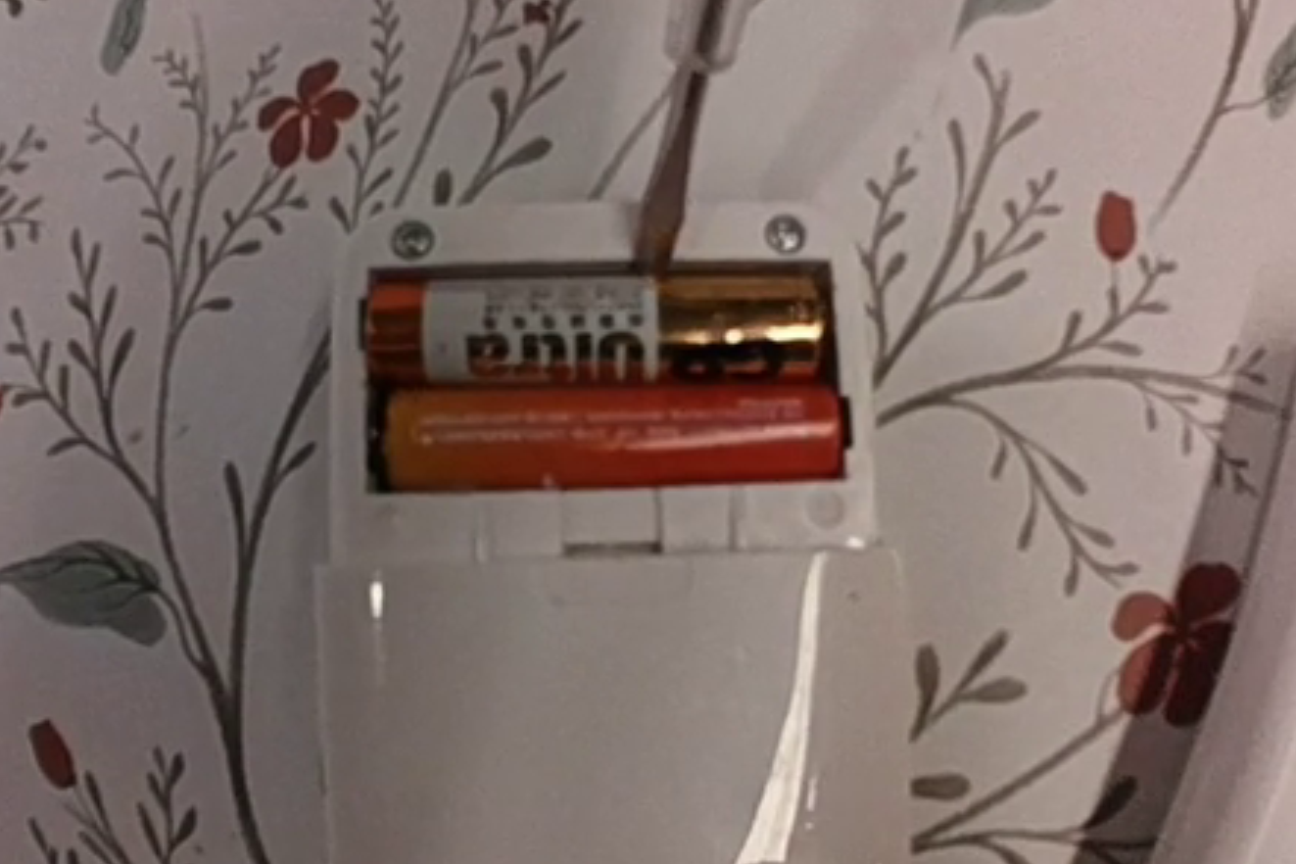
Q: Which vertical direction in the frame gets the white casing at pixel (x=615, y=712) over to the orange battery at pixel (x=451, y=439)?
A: up
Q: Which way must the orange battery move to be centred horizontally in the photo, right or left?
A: right
